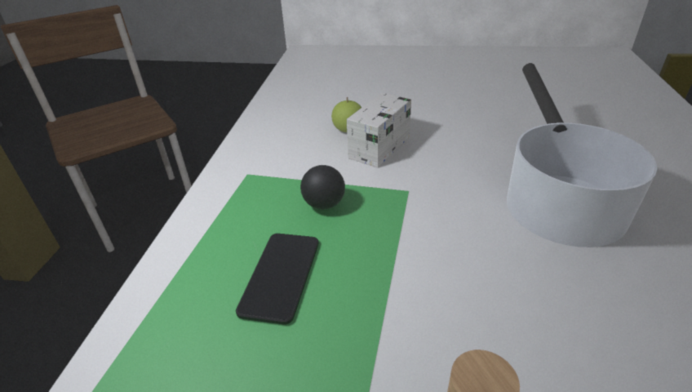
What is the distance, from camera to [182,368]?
0.467 m

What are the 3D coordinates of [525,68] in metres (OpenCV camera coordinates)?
(0.312, -0.223, 0.774)

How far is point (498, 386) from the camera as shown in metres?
0.197

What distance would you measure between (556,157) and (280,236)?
1.449 ft

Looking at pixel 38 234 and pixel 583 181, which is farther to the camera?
pixel 38 234

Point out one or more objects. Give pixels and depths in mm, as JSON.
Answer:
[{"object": "ball", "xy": [322, 187], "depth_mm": 627}, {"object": "box", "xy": [379, 129], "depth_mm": 714}, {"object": "pot", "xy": [577, 165], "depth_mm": 691}, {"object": "phone", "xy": [278, 279], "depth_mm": 551}]

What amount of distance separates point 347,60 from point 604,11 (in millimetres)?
661

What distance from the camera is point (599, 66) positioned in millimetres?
1071

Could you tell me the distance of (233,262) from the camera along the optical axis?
0.589 meters

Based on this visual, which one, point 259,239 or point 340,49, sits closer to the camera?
point 259,239

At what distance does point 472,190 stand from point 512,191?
7.4 centimetres

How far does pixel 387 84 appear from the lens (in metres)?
1.034

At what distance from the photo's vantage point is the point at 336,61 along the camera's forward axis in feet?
3.821

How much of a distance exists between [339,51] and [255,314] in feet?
2.958

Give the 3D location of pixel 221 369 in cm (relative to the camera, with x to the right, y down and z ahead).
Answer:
(-13.0, 18.1, 46.5)

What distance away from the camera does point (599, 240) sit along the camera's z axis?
0.580m

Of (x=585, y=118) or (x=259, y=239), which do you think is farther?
(x=585, y=118)

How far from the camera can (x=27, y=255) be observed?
1750mm
